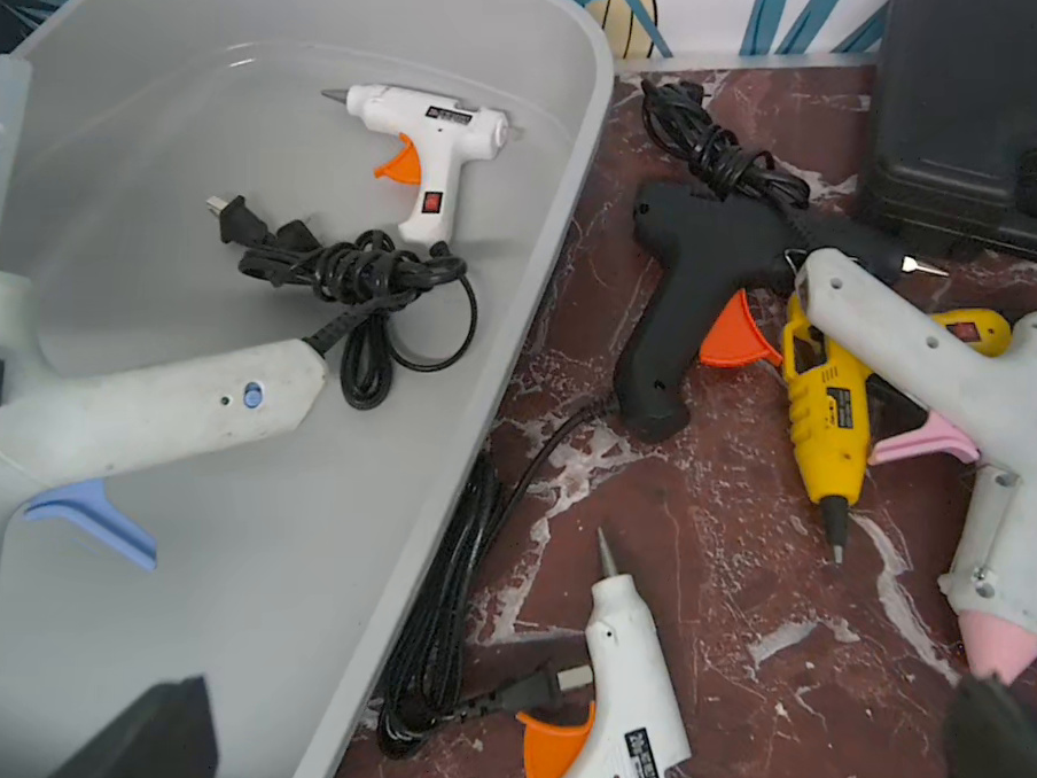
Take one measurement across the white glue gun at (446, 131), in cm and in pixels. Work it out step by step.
Physical size ≈ 7.9 cm
Edge pixels: (375, 171), (488, 108)
Size in the image = √((488 − 375)² + (171 − 108)²) = 129 px
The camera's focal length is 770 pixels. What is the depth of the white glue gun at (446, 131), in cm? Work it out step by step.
Distance = focal length × physical size / size in the image = 770 × 7.9 / 129 = 47.2 cm
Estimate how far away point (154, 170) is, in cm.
49.4
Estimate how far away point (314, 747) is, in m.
0.25
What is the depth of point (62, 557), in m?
0.37
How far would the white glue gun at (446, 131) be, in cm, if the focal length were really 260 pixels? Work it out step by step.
Distance = focal length × physical size / size in the image = 260 × 7.9 / 129 = 15.9 cm
